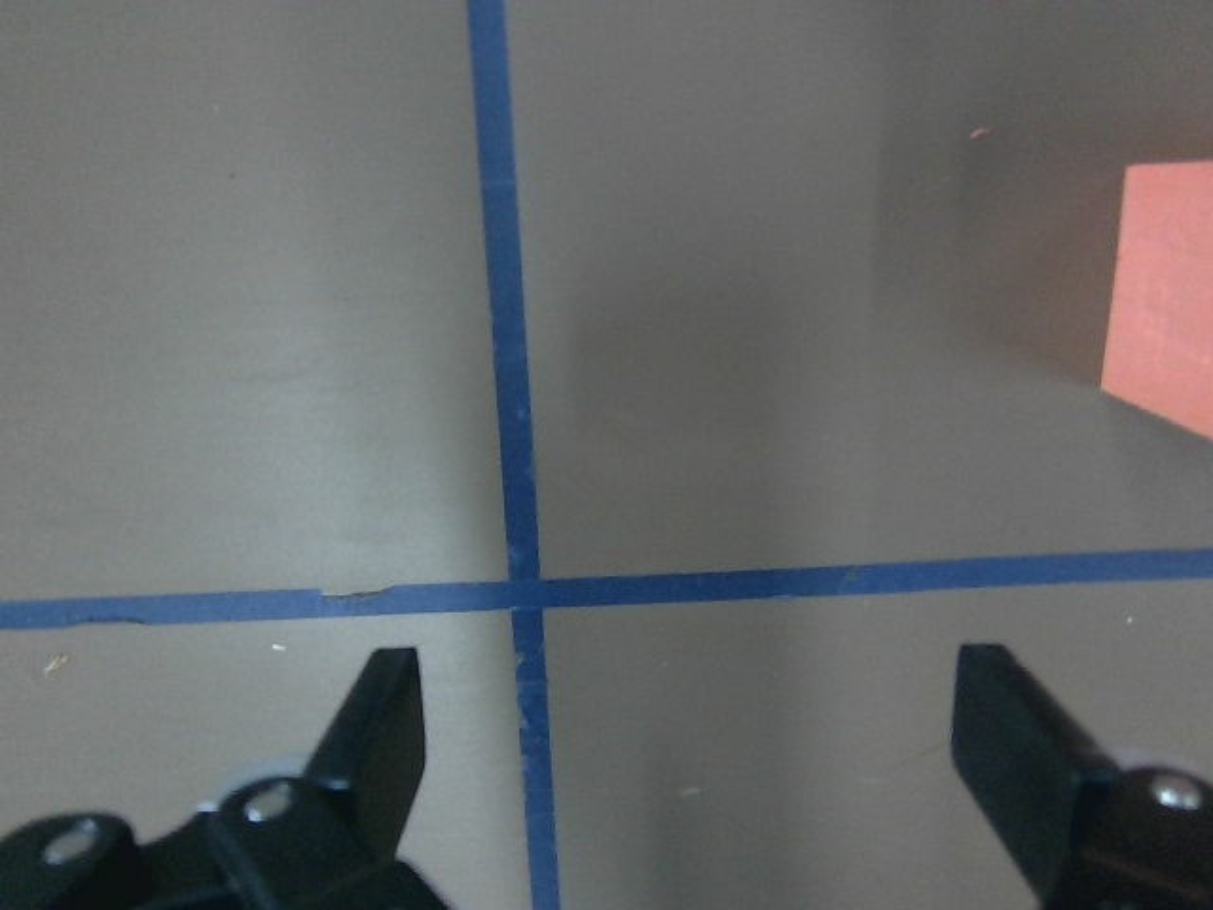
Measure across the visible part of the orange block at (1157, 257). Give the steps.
Actual size ≈ 6.6 cm
Edge pixels: (1157, 165), (1157, 414)
Apparent size = 414 - 165 = 249 px
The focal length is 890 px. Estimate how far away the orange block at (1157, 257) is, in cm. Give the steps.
Distance = focal length × actual size / apparent size = 890 × 6.6 / 249 = 23.6 cm
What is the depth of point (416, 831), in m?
0.303
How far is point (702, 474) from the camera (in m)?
0.267
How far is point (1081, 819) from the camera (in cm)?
10.5
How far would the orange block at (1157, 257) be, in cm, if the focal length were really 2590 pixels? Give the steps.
Distance = focal length × actual size / apparent size = 2590 × 6.6 / 249 = 68.7 cm
